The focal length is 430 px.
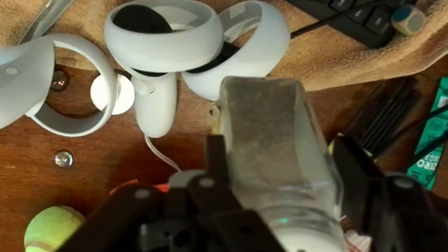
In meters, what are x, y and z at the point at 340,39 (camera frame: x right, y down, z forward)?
(0.105, -0.079, 0.392)

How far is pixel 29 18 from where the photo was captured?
36.7 centimetres

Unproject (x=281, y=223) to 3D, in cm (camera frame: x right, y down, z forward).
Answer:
(1.8, 3.2, 14.0)

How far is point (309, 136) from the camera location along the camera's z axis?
0.165 m

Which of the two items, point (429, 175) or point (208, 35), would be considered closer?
point (208, 35)

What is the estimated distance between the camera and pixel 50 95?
400 millimetres

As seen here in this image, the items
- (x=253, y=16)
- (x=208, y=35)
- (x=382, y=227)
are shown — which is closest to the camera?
(x=382, y=227)

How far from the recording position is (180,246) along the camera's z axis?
120 mm

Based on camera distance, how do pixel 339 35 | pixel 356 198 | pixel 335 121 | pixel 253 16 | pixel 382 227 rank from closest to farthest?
pixel 382 227
pixel 356 198
pixel 253 16
pixel 339 35
pixel 335 121

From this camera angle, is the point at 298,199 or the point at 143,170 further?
the point at 143,170

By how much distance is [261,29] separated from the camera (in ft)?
1.026

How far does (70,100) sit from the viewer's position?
40.3cm

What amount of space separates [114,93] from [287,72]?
16.0 centimetres

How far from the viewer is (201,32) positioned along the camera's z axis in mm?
309

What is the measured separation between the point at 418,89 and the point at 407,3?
0.299 feet

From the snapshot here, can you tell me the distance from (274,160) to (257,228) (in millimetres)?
60

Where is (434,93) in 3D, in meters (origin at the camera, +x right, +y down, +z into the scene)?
(0.203, -0.032, 0.423)

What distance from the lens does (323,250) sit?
0.449ft

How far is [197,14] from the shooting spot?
0.360 metres

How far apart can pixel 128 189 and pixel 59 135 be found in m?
0.328

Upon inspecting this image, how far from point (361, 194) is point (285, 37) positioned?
0.203m

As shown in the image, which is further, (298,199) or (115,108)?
(115,108)

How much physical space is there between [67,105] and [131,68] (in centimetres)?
10.8
